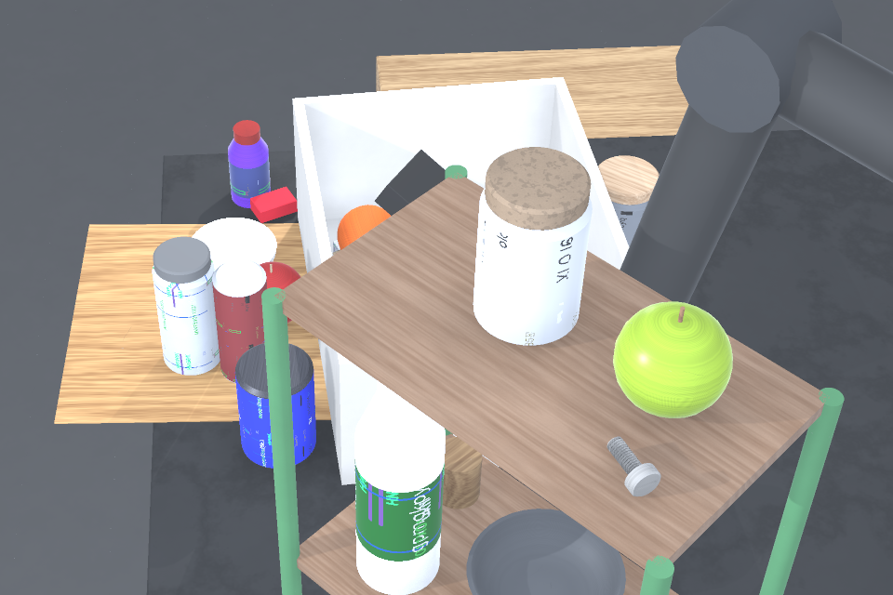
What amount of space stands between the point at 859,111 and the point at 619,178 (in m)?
0.765

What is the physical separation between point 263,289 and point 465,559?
0.487 metres

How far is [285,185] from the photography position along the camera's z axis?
6.018 feet

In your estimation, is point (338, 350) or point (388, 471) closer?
point (338, 350)

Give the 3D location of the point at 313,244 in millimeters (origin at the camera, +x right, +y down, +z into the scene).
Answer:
(-134, -54, 1568)

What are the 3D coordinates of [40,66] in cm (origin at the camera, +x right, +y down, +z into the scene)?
(-93.0, -52.9, 355.8)

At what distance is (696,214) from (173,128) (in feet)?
8.340

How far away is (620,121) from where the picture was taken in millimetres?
3144

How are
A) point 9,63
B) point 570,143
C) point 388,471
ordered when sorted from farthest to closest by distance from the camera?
1. point 9,63
2. point 570,143
3. point 388,471

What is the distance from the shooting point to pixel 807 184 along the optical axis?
6.126 feet

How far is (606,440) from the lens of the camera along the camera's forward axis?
0.868 m

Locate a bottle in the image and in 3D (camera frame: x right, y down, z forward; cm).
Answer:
(398,495), at (-3.1, 13.0, 102.1)

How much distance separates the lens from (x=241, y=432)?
151.6 cm

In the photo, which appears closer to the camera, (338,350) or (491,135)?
(338,350)

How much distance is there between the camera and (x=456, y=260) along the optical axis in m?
0.971

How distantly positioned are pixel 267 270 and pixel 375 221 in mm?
125

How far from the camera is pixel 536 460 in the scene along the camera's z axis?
2.808ft

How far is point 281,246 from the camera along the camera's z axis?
5.757 ft
